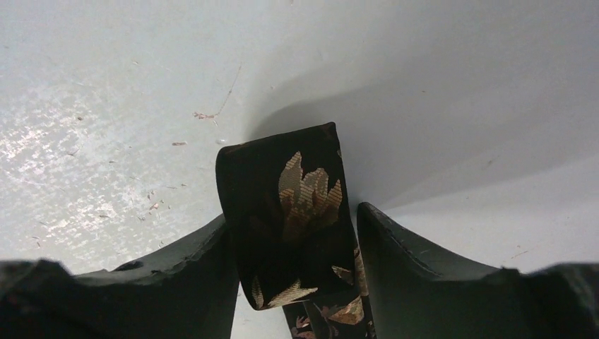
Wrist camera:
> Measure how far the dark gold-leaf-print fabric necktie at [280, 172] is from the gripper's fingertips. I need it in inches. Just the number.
1.9
